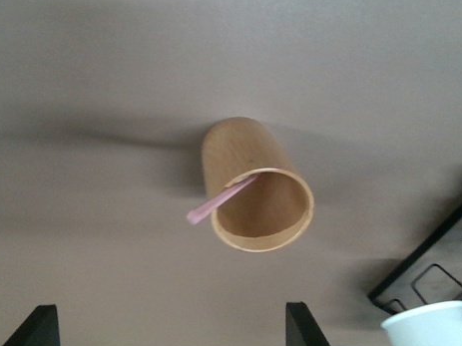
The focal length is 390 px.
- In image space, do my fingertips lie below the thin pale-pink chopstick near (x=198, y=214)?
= yes
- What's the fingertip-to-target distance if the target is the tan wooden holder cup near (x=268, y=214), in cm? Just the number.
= 20.7
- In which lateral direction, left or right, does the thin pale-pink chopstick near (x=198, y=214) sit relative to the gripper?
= right
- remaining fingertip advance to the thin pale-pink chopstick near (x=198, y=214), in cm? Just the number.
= 14.4
